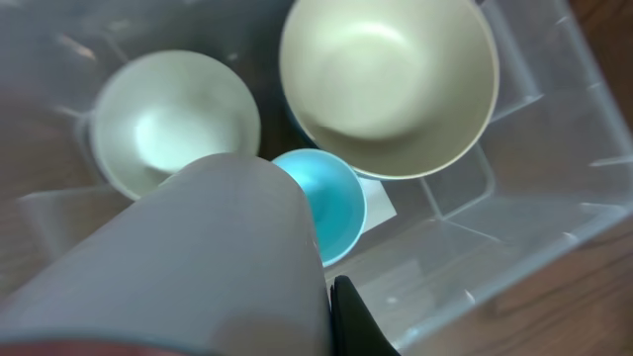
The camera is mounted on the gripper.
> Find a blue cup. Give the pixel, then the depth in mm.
(331, 202), 225 mm
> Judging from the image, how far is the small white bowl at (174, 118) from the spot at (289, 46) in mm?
roughly 121 mm
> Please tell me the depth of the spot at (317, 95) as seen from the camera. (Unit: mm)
Close to 291 mm.
